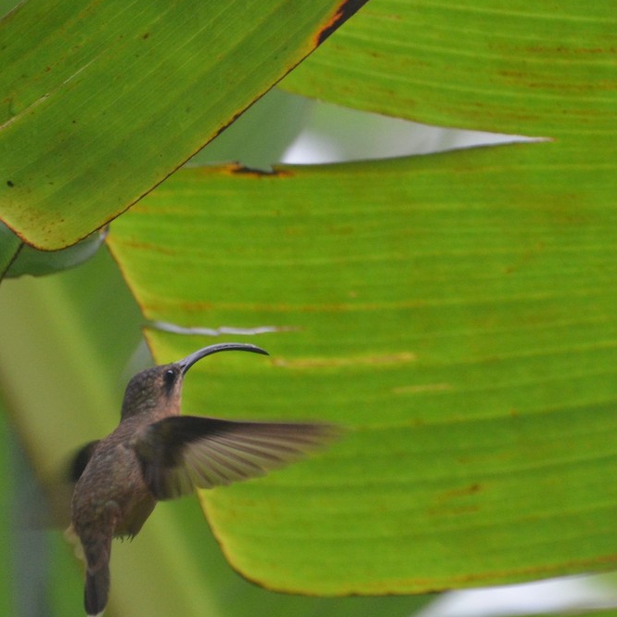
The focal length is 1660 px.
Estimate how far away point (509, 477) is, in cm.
66.4
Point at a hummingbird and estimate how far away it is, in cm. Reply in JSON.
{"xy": [166, 463], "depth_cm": 63.1}
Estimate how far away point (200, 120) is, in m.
0.466
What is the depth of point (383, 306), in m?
0.661
